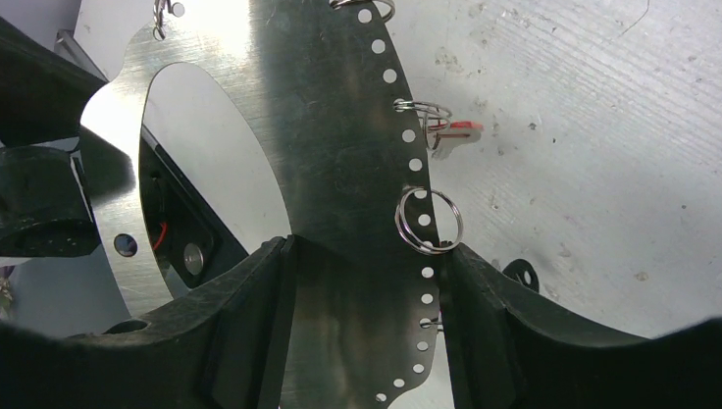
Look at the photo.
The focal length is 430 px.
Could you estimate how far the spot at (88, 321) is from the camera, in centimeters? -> 58.1
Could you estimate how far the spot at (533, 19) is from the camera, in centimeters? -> 22.5
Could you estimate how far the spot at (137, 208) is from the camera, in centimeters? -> 15.0
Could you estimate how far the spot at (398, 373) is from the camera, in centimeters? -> 15.8
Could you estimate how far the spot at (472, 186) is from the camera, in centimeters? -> 25.5
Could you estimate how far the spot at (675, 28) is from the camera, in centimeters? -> 19.0
